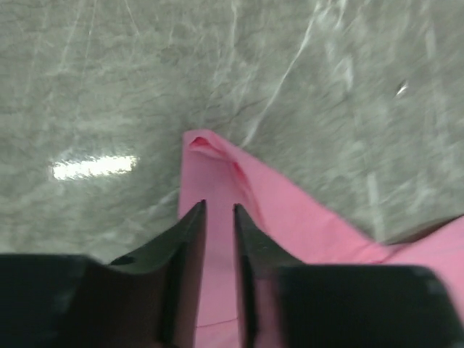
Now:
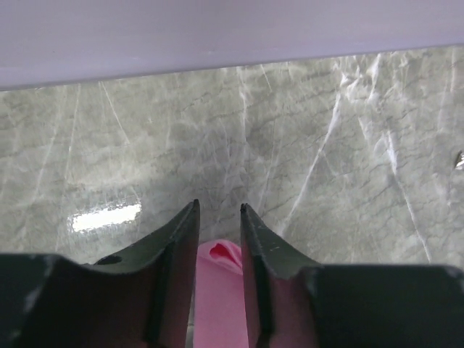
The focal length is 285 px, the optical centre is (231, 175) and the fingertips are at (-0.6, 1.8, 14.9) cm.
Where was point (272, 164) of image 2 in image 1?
[253, 69]
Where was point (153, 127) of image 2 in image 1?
[159, 24]
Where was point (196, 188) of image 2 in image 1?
[191, 80]
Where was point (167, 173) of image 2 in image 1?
[168, 64]
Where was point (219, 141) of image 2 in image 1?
[212, 43]
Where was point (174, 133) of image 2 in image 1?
[176, 32]
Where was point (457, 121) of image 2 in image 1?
[405, 55]
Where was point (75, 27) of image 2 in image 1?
out of view
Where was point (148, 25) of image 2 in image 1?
out of view
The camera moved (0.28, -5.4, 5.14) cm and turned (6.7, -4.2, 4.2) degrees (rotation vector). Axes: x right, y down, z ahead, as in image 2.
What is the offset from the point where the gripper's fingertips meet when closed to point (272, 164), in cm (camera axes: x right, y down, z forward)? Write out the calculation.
Match in image 1: (253, 69)
Lens distortion: small
With the camera's turn undone = (253, 69) rotated by (-6.7, 4.2, -4.2) degrees = (267, 103)
Disparity in y = 103 − 164 = -61 px
Pixels from centre = 103 − 175 = -72 px
Depth = (focal length × move down − pixels from centre × move ahead) / disparity = (285 × (-5.4) − (-72) × 5.14) / (-61) = (-1539 − (-370.08)) / (-61) = -1168.92 / (-61) = 19.2 cm
Right of the camera = (x − centre x) × depth / focal length = (272 − 231) × 19.2 / 285 = 2.8 cm
Down from the camera = (y − centre y) × depth / focal length = (164 − 175) × 19.2 / 285 = -0.7 cm
From the fingertips = (right, down, depth) − fingertips = (2.8, -0.7, 19.2) − (-0.6, 1.8, 14.9) = (3.4, -2.5, 4.3) cm
Between the fingers? no
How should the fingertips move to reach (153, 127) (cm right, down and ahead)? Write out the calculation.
Match in image 1: (159, 24)
Lens distortion: small
With the camera's turn undone = (159, 24) rotated by (-6.7, 4.2, -4.2) degrees = (175, 71)
Disparity in y = 71 − 127 = -56 px
Pixels from centre = 71 − 175 = -104 px
Depth = (focal length × move down − pixels from centre × move ahead) / disparity = (285 × (-5.4) − (-104) × 5.14) / (-56) = (-1539 − (-534.56)) / (-56) = -1004.44 / (-56) = 17.9 cm
Right of the camera = (x − centre x) × depth / focal length = (153 − 231) × 17.9 / 285 = -4.9 cm
Down from the camera = (y − centre y) × depth / focal length = (127 − 175) × 17.9 / 285 = -3.0 cm
From the fingertips = (right, down, depth) − fingertips = (-4.9, -3.0, 17.9) − (-0.6, 1.8, 14.9) = (-4.3, -4.8, 3.0) cm
Between the fingers? no
